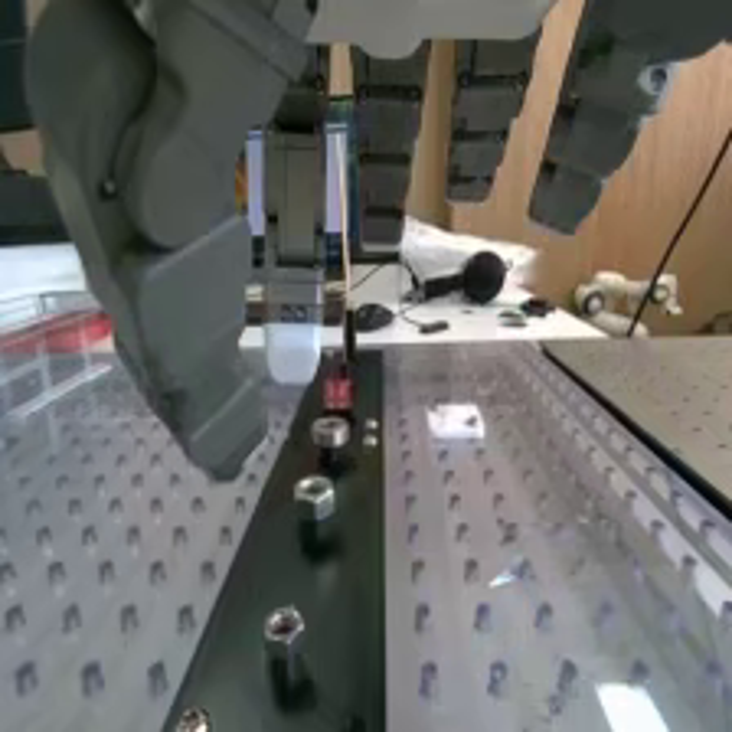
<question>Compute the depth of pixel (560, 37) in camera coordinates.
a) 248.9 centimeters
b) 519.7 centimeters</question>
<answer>a) 248.9 centimeters</answer>
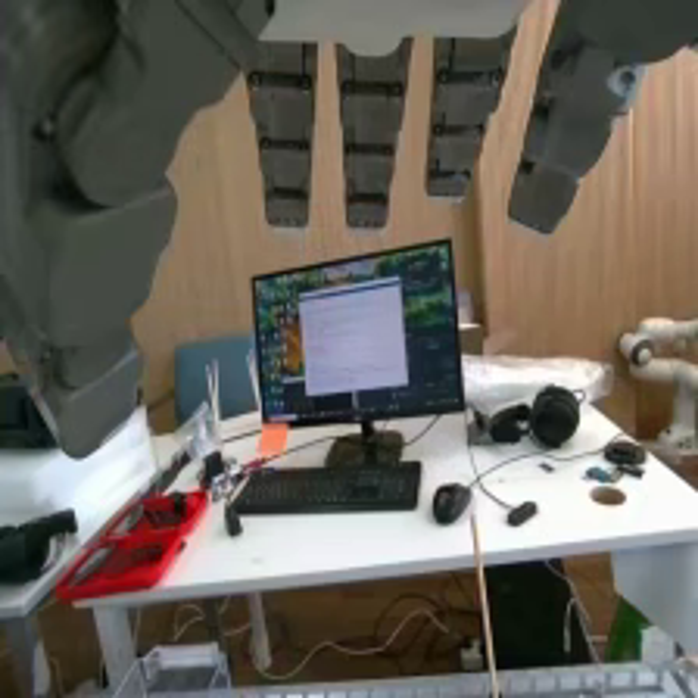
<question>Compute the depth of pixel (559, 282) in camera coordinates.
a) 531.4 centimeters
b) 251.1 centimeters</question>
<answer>b) 251.1 centimeters</answer>
